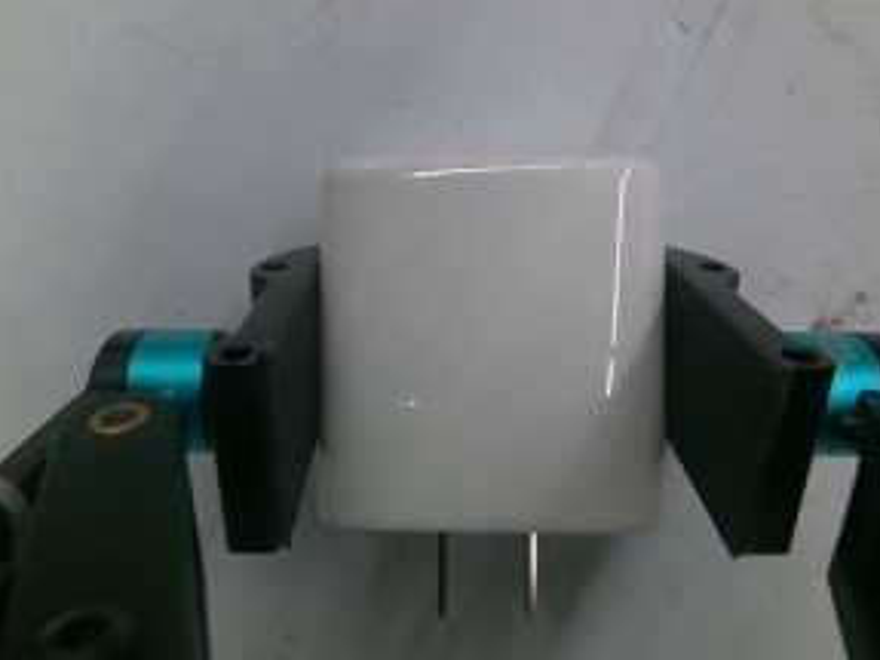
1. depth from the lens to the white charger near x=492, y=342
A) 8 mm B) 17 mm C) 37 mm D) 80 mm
D) 80 mm
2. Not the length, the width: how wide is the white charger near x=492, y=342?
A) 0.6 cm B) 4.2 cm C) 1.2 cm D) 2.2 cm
B) 4.2 cm
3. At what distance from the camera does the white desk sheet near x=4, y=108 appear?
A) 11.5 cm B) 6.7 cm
A) 11.5 cm
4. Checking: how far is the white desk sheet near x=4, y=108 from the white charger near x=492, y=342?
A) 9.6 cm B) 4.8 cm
A) 9.6 cm
